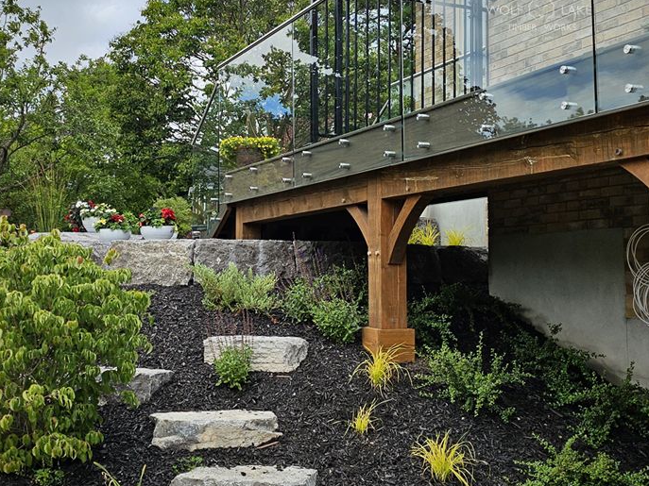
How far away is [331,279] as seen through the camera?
7026 mm

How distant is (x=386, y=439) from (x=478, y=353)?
4.52ft

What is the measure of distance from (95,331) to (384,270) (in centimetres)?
245

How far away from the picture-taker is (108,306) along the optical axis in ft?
14.1

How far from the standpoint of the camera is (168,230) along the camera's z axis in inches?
336

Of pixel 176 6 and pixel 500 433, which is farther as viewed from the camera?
pixel 176 6

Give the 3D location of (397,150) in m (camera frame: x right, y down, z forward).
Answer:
(0.55, -0.69, 5.30)

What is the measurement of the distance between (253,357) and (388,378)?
1087 millimetres

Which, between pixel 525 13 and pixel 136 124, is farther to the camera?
pixel 136 124

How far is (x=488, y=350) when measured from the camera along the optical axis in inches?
242

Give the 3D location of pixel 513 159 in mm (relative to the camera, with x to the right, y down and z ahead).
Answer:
(1158, -515, 4294)

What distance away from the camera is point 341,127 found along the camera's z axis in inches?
249

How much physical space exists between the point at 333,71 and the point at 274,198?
184cm

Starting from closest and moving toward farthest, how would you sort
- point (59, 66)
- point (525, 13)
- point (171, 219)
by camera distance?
point (525, 13)
point (171, 219)
point (59, 66)

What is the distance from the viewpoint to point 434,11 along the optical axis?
4823 millimetres

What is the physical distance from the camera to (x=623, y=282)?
5.68 metres

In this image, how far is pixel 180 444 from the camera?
15.1 feet

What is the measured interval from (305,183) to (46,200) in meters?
3.92

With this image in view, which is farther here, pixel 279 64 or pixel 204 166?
pixel 204 166

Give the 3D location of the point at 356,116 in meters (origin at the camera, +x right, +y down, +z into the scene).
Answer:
(0.28, -1.07, 6.04)

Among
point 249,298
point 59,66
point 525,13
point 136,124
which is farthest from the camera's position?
point 136,124

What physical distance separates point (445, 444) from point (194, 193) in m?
6.19

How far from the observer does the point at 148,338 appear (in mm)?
6120
